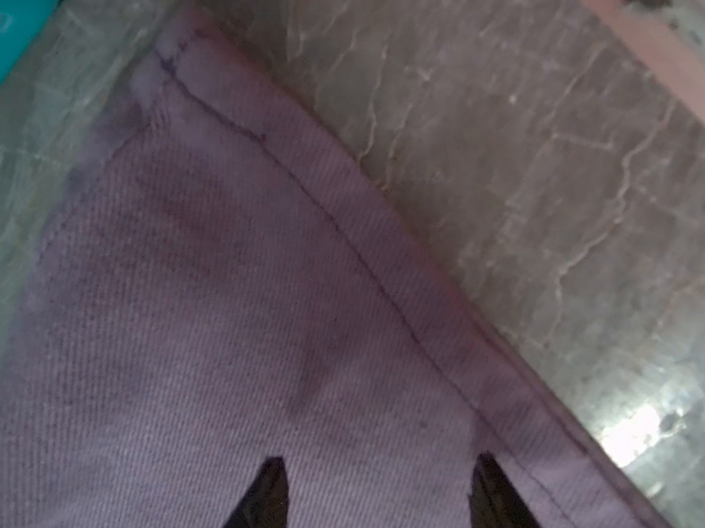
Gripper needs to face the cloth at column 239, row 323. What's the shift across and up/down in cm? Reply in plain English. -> Jog 3.4 cm to the left and 2.2 cm up.
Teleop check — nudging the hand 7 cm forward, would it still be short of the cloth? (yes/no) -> No
